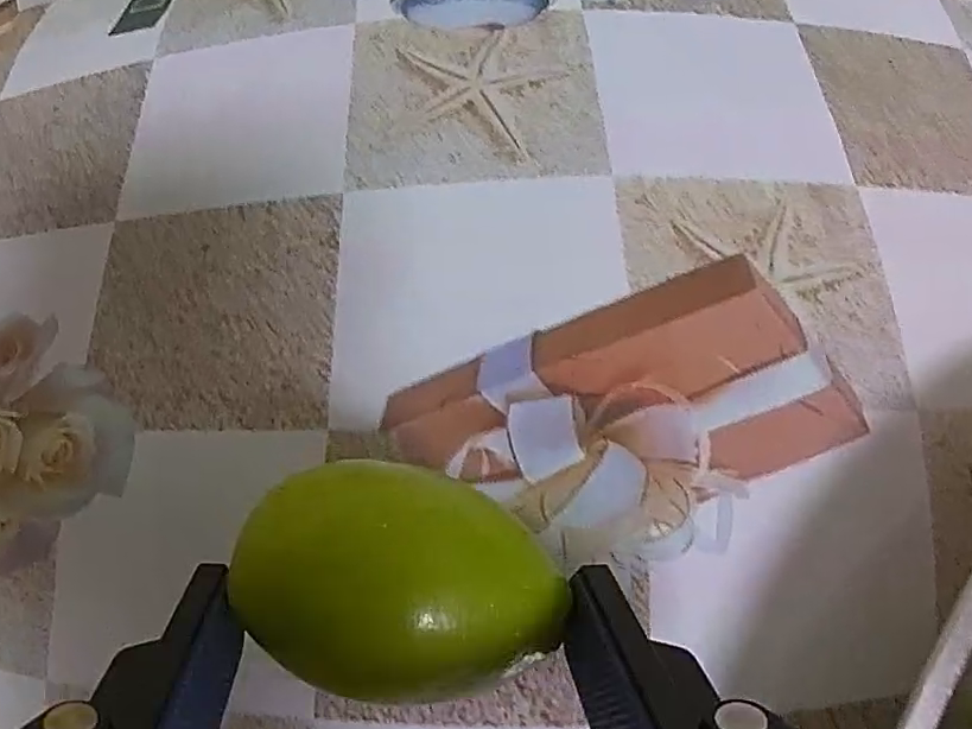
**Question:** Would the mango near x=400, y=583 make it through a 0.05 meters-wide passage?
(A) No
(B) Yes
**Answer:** B

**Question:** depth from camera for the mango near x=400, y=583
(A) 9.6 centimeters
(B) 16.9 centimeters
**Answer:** A

